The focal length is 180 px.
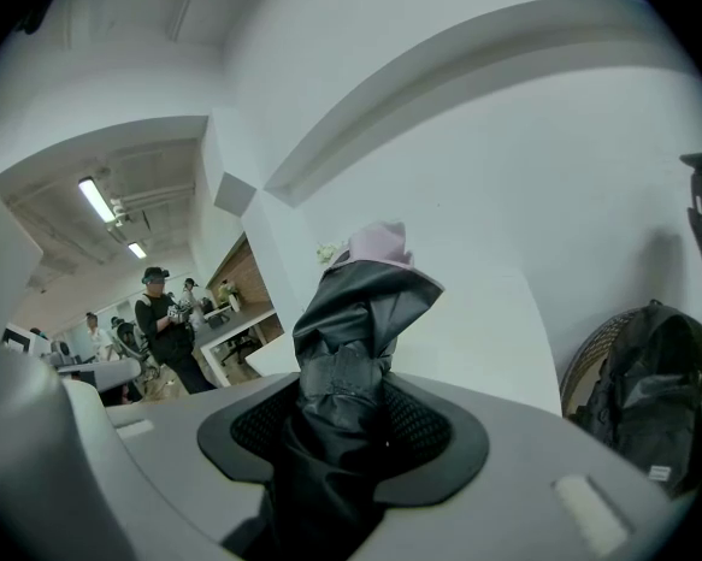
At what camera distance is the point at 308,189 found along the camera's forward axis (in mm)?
894

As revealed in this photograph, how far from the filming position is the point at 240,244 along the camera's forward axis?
171.9 cm

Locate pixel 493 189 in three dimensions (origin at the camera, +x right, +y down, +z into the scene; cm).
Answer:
(42.6, -27.2, 43.7)

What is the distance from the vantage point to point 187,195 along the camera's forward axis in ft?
7.43

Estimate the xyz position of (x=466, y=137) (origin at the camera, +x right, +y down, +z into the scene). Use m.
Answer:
(0.356, -0.433, 0.421)

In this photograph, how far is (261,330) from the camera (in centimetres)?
238.9

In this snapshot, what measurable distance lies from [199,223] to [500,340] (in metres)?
3.81

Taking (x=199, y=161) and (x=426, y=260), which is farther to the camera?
(x=199, y=161)

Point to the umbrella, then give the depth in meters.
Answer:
(346, 377), 0.085 meters

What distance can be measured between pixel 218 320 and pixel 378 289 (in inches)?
76.68

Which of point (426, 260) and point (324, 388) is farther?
point (426, 260)

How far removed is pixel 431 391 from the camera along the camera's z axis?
74 mm

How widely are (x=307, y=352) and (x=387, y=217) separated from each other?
68.3cm

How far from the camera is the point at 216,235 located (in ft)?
6.38

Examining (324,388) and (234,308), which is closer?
(324,388)

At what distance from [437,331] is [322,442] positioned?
1.283ft

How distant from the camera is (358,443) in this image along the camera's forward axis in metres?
0.07

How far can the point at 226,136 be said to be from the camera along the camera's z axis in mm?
744
